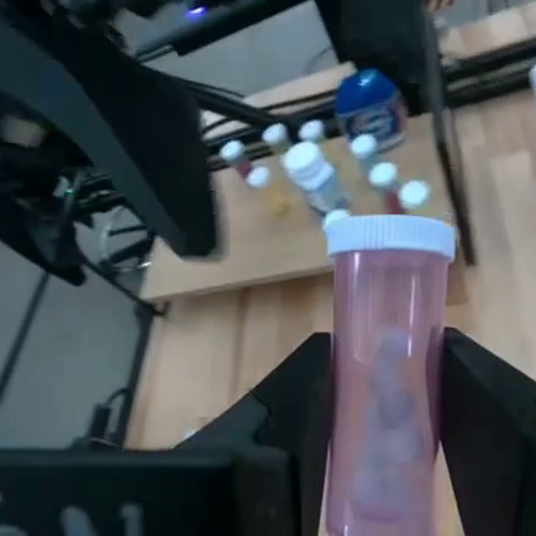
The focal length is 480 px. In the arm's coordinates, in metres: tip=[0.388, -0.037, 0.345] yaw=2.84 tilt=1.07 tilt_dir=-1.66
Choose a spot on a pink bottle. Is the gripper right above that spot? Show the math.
Pink bottle: at (381, 358)
Spot straight below the gripper: (379, 352)
Error right in the image ≈ 0.003 m
Error up in the image ≈ -0.009 m
Image right, in the arm's axes = (cos(yaw), sin(yaw)) = (cos(2.84), sin(2.84)) = (-0.955, 0.297)
Image up, in the arm's axes = (-sin(yaw), cos(yaw)) = (-0.297, -0.955)
Move = error right × image right + error up × image up = 0.003 × (-0.955, 0.297) + (-0.009) × (-0.297, -0.955) = (0.000, 0.009) m
New position = tip + move = (0.388, -0.037) + (0.000, 0.009) = (0.388, -0.028) m
Length of the move = √(0.000² + 0.009²) = 0.009 m
Lined up (within 0.02 m)? 0.009 < 0.02, so yes
